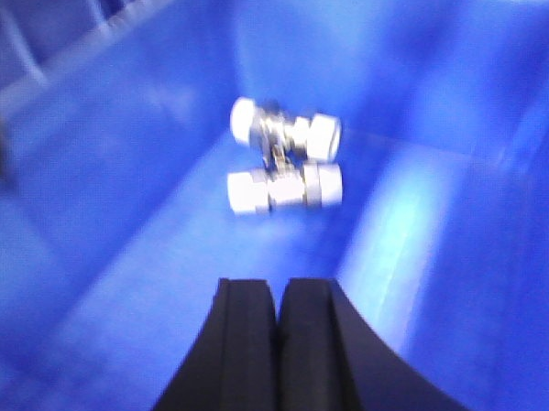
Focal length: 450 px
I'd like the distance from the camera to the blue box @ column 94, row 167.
12.0 in.
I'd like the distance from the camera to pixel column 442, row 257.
14.0 in.
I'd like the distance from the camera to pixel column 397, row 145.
17.1 in.
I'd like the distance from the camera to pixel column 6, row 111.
9.6 in.
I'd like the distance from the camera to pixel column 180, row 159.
15.5 in.
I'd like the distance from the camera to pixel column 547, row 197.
13.2 in.
